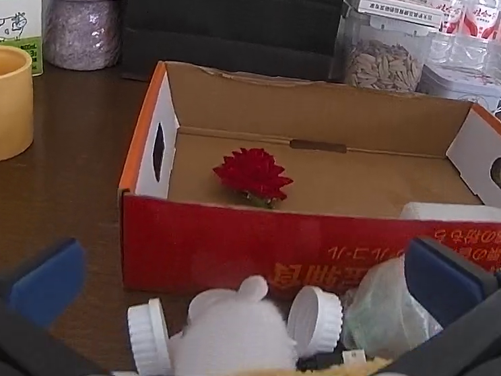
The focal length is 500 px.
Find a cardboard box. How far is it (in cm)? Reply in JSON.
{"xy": [358, 152], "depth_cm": 50.5}
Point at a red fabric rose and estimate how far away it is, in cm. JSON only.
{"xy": [250, 171], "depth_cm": 38.7}
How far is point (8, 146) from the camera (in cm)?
39.5
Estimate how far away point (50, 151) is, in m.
0.424
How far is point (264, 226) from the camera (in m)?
0.270
